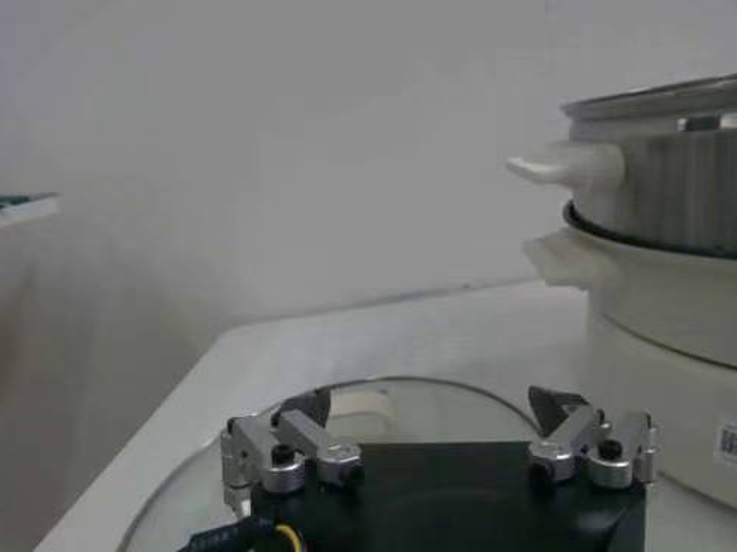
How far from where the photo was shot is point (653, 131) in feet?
0.749

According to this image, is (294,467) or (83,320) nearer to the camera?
(294,467)

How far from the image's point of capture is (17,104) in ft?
2.178

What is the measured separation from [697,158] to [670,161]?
12 millimetres

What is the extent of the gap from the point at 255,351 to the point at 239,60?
1.165 ft

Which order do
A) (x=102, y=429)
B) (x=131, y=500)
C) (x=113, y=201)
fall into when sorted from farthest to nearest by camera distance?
(x=102, y=429) > (x=113, y=201) > (x=131, y=500)

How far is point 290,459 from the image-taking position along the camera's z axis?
15.8 centimetres

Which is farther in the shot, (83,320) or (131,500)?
(83,320)

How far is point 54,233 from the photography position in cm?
71.4

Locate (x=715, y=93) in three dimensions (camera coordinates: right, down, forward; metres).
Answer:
(0.149, -0.078, 0.203)

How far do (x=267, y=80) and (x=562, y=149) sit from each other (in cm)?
44.1

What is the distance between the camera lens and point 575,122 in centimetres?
29.9

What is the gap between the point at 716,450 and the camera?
0.236 metres

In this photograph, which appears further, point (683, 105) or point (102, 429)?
point (102, 429)

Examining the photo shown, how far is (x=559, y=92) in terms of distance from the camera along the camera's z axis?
582mm

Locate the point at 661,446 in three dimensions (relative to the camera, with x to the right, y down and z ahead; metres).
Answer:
(0.164, 0.095, 0.263)

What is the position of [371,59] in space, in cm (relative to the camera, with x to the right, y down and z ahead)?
(0.5, -25.9, 59.7)

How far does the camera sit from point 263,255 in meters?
0.690

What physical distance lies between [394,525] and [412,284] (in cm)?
55.0

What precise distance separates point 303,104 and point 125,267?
0.344 meters

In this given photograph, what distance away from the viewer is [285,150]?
0.643m

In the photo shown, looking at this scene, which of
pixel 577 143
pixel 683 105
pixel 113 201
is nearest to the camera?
pixel 683 105

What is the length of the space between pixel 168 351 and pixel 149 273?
0.400 ft
